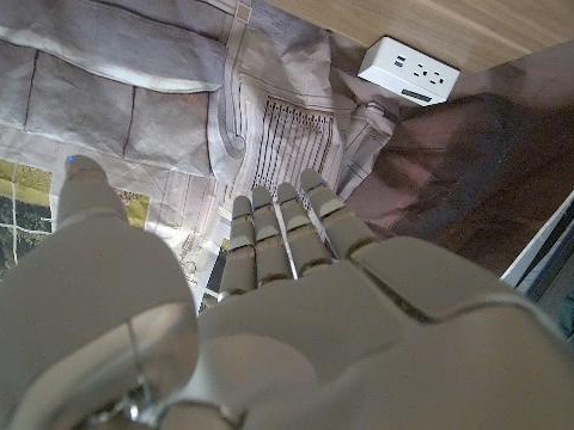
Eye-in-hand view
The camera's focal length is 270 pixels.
Does the gap between the lens and the surface at (214, 37) exceed 120 cm? No.
How far is the surface at (202, 116) from me, looking through this camera in centimeters? 55.2 cm, roughly.
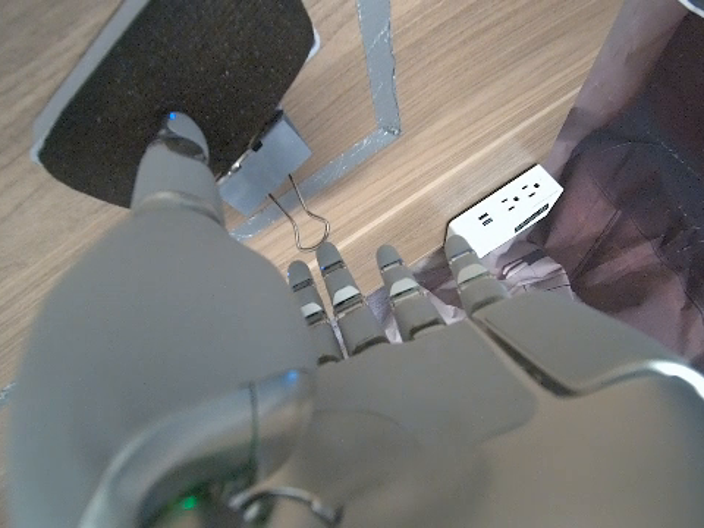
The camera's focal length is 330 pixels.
Does the gap between the lens and the surface at (250, 223) exceed 20 cm? Yes.
How far is the surface at (649, 197) from me, looking through this camera in centimeters? 44.6 cm, roughly.
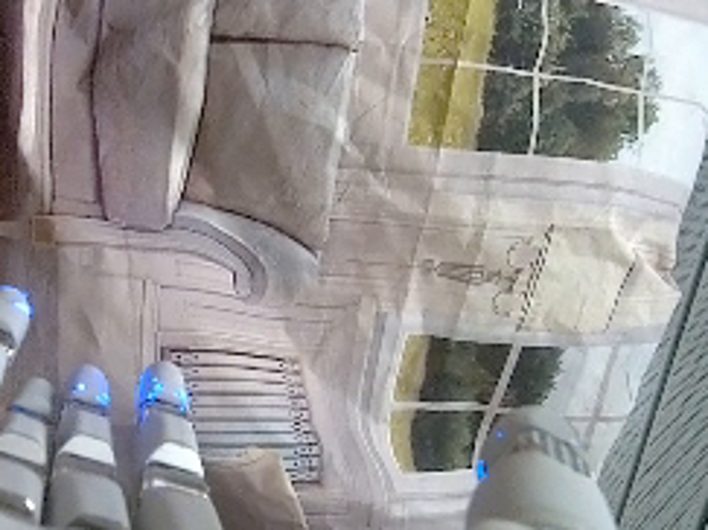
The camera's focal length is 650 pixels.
Does the gap between the lens and the surface at (85, 216) exceed 33 cm? Yes.
How far is the surface at (193, 152) from me, looking through this camera in centimeters? 71.3 cm, roughly.
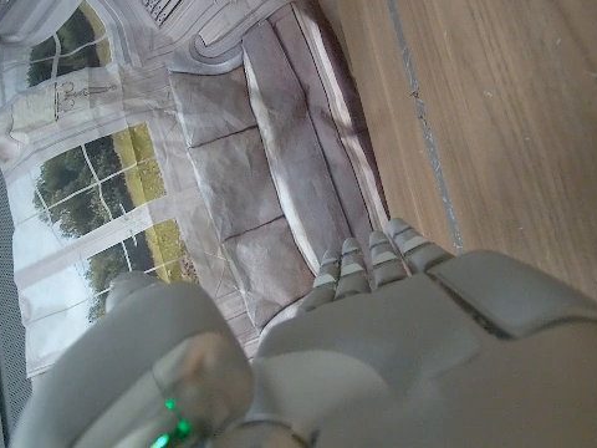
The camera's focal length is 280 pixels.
Does the gap between the lens and the surface at (32, 263) exceed 40 cm? Yes.
How far is the surface at (268, 198) from me, looking through this camera in centimeters? 61.1 cm, roughly.
